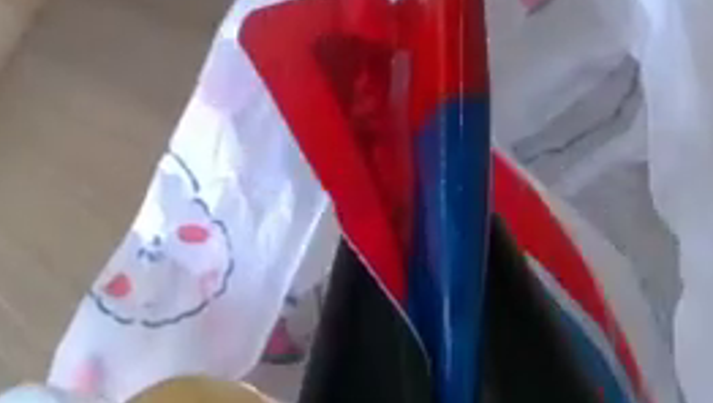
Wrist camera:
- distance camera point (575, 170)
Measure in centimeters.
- 32.5 centimeters
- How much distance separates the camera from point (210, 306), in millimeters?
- 335 millimeters
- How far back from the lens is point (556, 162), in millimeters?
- 331 millimeters
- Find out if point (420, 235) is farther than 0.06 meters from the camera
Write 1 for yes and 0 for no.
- 1
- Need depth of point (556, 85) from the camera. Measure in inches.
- 12.7 inches
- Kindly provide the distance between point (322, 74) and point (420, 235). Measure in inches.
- 0.8 inches
